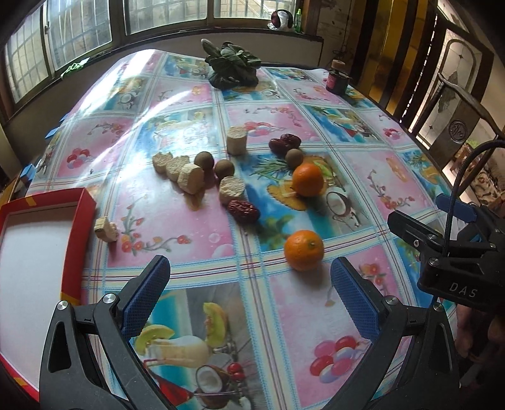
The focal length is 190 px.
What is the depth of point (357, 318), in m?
0.071
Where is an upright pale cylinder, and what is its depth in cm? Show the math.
Position in the image: (236, 140)
Endpoints: (226, 140), (247, 141)
Span in the image = √((247 − 226)² + (141 − 140)²) = 21 px
True span ≈ 2.4 cm
Depth = focal length × true span / span in the image = 190 × 2.4 / 21 = 21.7 cm
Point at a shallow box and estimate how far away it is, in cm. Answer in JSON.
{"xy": [82, 220], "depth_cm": 14.6}
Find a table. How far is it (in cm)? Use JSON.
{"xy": [363, 176], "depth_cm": 23.0}
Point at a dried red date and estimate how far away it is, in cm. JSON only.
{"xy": [244, 210], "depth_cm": 17.1}
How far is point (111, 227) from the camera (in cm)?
15.5
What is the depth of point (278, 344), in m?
0.119
